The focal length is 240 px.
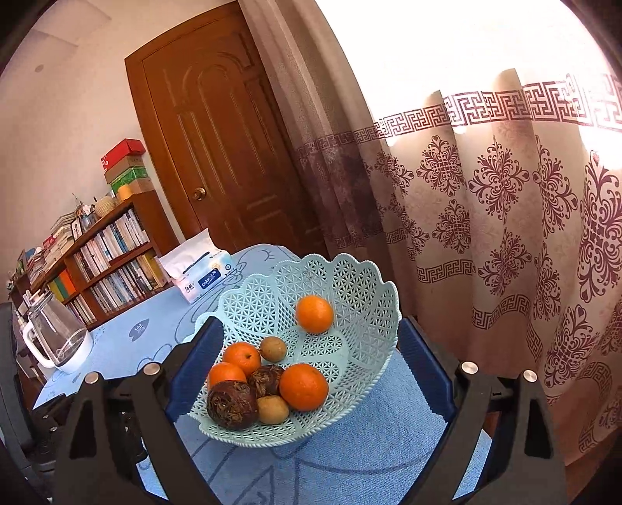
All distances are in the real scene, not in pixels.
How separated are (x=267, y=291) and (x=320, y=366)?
122 millimetres

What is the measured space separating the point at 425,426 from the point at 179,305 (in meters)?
0.467

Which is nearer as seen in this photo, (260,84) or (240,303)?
(240,303)

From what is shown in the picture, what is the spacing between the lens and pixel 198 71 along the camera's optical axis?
0.969 meters

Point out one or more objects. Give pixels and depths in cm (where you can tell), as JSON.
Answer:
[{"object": "glass jug", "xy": [58, 338]}, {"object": "pale green lattice basket", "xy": [373, 295], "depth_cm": 21.6}, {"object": "curtain", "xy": [505, 232], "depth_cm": 31.7}]

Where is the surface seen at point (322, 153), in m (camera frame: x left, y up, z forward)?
(-0.053, 0.383, 0.850)

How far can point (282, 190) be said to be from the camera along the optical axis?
1.292 meters

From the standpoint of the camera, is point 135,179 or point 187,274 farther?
point 135,179

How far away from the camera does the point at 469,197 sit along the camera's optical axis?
32.2 cm

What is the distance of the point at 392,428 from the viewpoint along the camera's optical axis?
0.418ft

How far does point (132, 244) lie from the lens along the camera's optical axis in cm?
109.2

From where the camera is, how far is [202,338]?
9.2cm

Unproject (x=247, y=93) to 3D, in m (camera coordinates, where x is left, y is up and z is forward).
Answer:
(0.334, 0.890, 1.072)

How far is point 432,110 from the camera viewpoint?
41.5 centimetres

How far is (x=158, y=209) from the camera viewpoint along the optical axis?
1.157 m

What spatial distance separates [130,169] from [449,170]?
1419mm

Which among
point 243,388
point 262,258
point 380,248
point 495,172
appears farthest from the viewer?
point 380,248

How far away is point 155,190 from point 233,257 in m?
1.013
